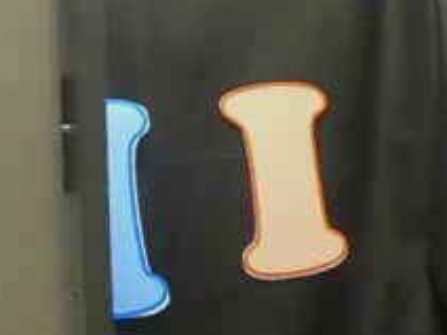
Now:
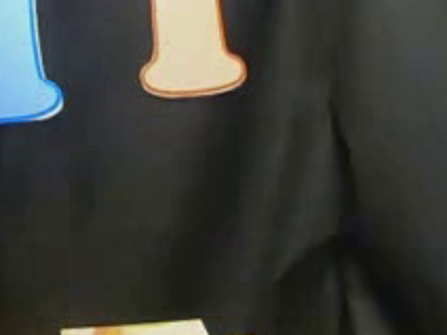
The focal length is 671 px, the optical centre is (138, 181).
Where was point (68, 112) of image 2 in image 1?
[173, 304]
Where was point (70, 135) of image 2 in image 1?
[168, 322]
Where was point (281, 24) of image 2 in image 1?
[374, 186]
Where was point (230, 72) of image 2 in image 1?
[333, 249]
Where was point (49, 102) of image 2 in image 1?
[157, 296]
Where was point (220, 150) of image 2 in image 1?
[318, 325]
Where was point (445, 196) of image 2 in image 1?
out of view
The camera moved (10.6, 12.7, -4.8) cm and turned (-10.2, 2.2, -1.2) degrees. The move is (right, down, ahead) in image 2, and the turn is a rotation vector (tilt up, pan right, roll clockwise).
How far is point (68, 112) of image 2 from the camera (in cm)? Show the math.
Same point in image 1: (173, 304)
Lens distortion: too large to triangulate
Depth ≈ 92.5 cm
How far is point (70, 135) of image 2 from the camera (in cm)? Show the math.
Same point in image 1: (168, 322)
Lens distortion: too large to triangulate
Depth ≈ 93.0 cm
